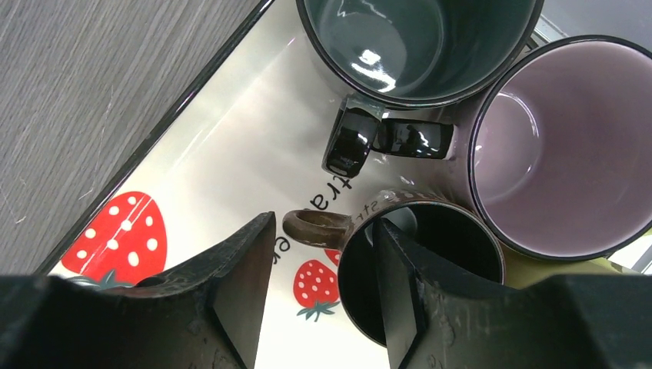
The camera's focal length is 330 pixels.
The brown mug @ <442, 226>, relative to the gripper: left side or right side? right
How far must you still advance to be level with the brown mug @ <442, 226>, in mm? 10
